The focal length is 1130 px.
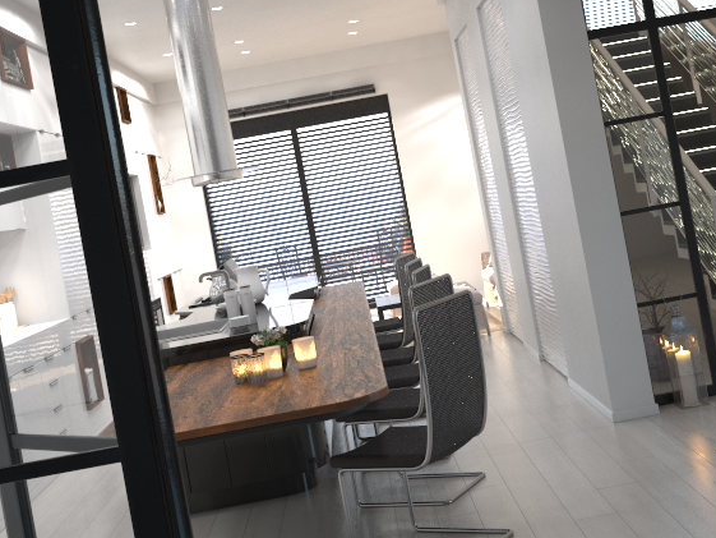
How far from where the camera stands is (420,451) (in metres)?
4.44

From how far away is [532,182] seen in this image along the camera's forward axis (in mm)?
7571

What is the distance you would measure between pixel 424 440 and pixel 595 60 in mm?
2726

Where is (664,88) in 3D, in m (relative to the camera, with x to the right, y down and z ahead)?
(1.74, -1.02, 6.34)

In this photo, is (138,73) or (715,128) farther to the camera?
(138,73)

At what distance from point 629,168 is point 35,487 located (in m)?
4.92

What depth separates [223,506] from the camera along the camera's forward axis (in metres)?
5.99

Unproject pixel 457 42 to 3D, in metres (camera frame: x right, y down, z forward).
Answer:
(0.90, -2.05, 10.12)

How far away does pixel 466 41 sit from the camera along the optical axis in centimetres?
953

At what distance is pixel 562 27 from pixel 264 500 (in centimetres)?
299

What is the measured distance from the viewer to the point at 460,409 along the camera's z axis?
4511 mm

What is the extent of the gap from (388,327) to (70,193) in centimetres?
673

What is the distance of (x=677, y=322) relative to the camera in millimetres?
6259

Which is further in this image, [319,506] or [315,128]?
[315,128]

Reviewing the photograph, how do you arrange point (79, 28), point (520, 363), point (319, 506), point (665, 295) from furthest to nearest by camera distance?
point (520, 363) > point (665, 295) > point (319, 506) > point (79, 28)

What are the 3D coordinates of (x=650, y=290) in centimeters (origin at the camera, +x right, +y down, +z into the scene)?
(166, 12, 642)

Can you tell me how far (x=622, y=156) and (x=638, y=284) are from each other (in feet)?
2.39

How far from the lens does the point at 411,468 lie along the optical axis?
4.39 metres

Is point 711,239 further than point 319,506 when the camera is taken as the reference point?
Yes

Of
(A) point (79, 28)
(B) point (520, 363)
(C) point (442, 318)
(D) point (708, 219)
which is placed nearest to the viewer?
(A) point (79, 28)

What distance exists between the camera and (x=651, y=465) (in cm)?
531

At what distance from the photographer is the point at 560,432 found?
20.5 ft

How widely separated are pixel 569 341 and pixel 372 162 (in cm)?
784
